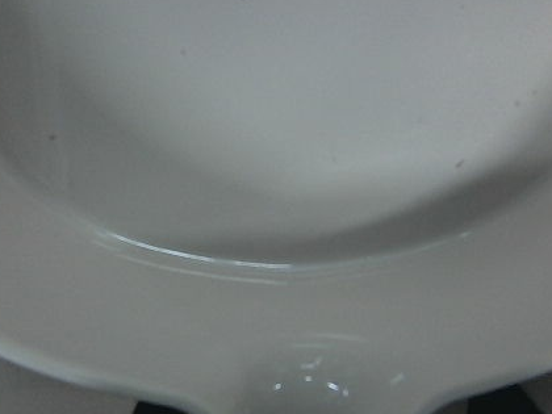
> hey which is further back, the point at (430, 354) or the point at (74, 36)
The point at (74, 36).
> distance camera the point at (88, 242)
6.6 inches.
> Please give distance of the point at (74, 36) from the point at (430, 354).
4.8 inches.
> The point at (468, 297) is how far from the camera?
6.1 inches.
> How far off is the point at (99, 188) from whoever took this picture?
6.7 inches.
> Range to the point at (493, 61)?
6.8 inches.
